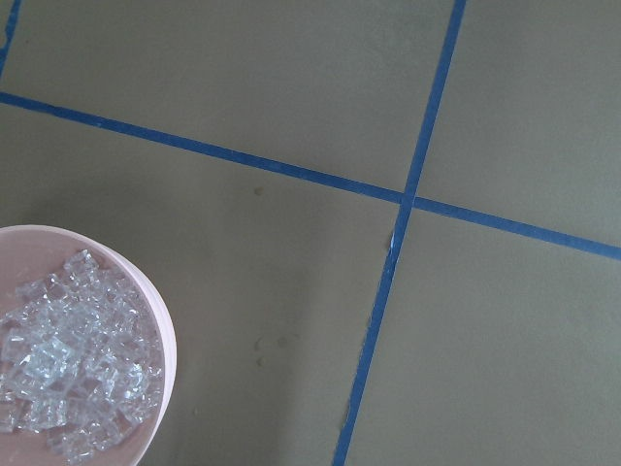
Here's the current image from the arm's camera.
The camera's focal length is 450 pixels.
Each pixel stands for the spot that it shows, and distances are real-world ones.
### Pixel x=138, y=226 from pixel x=80, y=72, distance?
15.6 cm.

### Estimate how far from the lens pixel x=26, y=121 is.
41.9 cm.

### What's the distance between pixel x=289, y=254 and pixel x=593, y=323?
26.5 cm.

### How far apart are pixel x=564, y=273 and pixel x=26, y=121 in real space, point to point?
50.3 cm.

### Report the depth value at pixel x=138, y=226.
40.8 cm.

